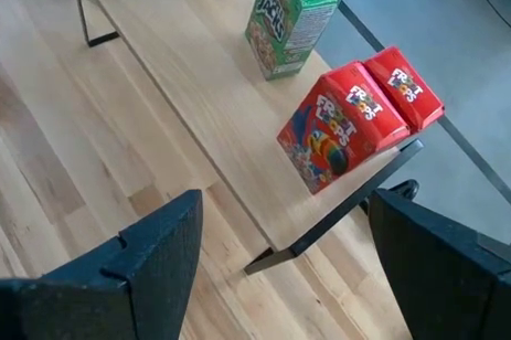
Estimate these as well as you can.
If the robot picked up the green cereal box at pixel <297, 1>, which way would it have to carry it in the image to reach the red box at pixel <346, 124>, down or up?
Down

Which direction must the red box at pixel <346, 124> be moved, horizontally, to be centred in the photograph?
Left

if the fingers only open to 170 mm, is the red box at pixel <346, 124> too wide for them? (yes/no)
No

